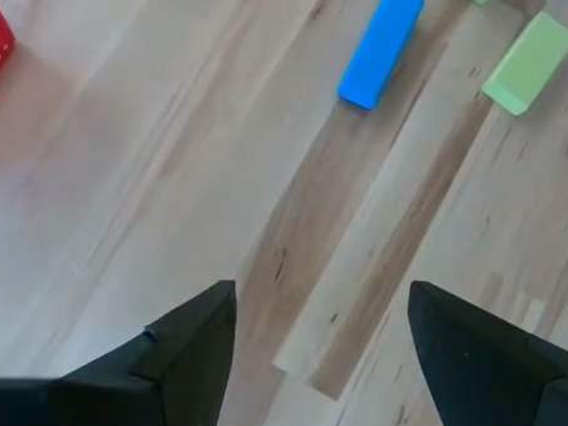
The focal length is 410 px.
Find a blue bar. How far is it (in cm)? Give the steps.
Location: (382, 51)
Opposite edges: (360, 38), (398, 57)
Size in the image = √((398 - 360)² + (57 - 38)²) = 42 px
True size ≈ 2.6 cm
Distance from the camera = focal length · true size / size in the image = 410 · 2.6 / 42 = 25.4 cm
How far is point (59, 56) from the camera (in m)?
0.247
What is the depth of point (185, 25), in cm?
25.5
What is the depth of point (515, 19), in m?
0.272
